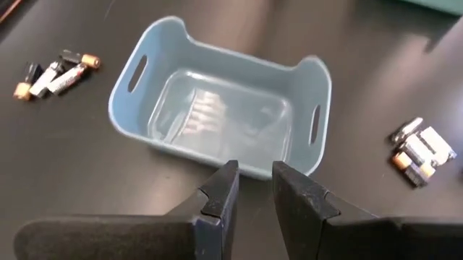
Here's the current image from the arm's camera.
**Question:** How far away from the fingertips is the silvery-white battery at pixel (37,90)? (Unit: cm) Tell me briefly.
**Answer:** That's about 30.8 centimeters.

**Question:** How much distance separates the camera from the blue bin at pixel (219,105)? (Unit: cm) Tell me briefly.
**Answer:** Looks like 30.9 centimeters.

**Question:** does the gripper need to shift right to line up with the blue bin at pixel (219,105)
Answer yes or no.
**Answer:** no

